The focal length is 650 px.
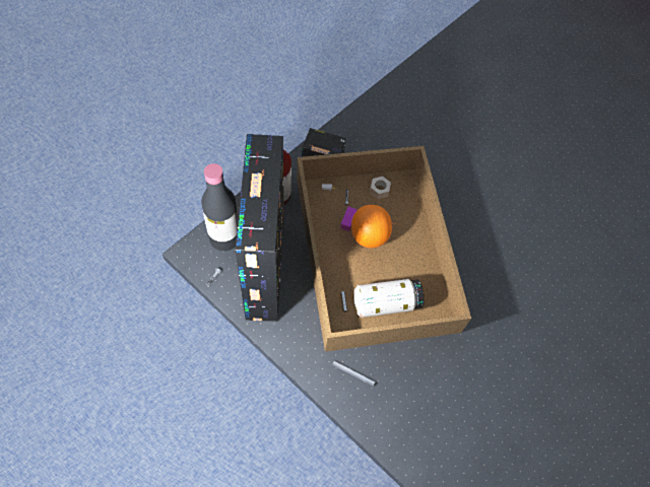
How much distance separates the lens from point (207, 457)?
6.197ft

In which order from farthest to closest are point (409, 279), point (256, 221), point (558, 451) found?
point (409, 279)
point (558, 451)
point (256, 221)

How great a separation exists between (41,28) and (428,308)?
7.063 ft

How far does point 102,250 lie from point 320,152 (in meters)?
1.15

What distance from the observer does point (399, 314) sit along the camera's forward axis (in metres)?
1.22

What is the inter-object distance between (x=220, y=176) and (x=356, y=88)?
1603 mm

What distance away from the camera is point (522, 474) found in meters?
1.10

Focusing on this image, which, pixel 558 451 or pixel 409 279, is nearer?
pixel 558 451

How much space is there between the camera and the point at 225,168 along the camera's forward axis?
2356mm

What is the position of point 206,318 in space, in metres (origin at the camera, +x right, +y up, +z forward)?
(-0.378, -0.238, 2.087)

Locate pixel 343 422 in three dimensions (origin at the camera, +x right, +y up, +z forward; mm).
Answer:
(33, -311, 1124)

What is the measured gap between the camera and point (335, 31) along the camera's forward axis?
2705 millimetres

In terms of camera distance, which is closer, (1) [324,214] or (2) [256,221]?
(2) [256,221]

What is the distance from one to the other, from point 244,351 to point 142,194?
68.4 centimetres

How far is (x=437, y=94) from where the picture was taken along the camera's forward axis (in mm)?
1483

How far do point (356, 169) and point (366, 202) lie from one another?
72 mm

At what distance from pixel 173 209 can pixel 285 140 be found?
49.3 centimetres

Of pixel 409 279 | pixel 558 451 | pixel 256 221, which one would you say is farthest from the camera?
pixel 409 279

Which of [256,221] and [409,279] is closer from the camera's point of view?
[256,221]

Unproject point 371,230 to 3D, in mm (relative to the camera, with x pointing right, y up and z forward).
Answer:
(87, 24, 1218)

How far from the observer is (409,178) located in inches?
53.83

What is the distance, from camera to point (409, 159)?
134.3cm

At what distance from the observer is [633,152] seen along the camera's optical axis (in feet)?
4.71
